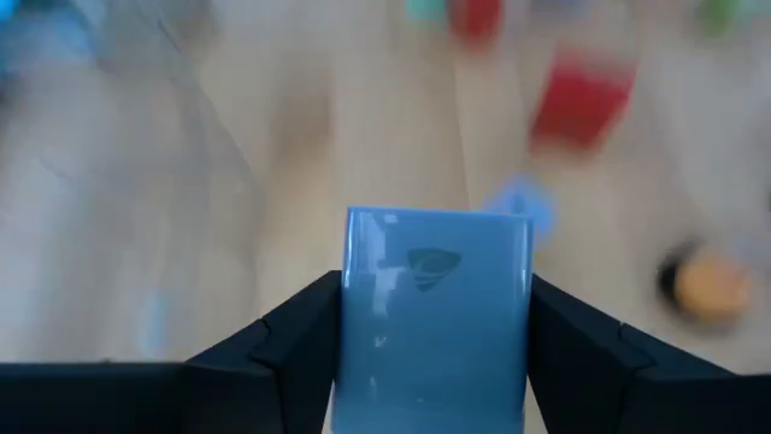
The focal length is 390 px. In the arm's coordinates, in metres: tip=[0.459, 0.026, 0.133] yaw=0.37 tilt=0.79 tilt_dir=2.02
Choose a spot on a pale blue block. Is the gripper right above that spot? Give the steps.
Pale blue block: at (436, 315)
Going straight down, the gripper lands at: (425, 288)
Error right in the image ≈ 0.003 m
Error up in the image ≈ -0.011 m
Image right, in the arm's axes = (cos(yaw), sin(yaw)) = (cos(0.37), sin(0.37)) = (0.932, 0.362)
Image up, in the arm's axes = (-sin(yaw), cos(yaw)) = (-0.362, 0.932)
Move = error right * image right + error up * image up = 0.003 * (0.932, 0.362) + (-0.011) * (-0.362, 0.932) = (0.007, -0.009) m
New position = tip + move = (0.459, 0.026) + (0.007, -0.009) = (0.466, 0.017) m
Distance to move = sqrt(0.007^2 + (-0.009)^2) = 0.011 m
Lined up (within 0.02 m)? 0.011 < 0.02, so yes
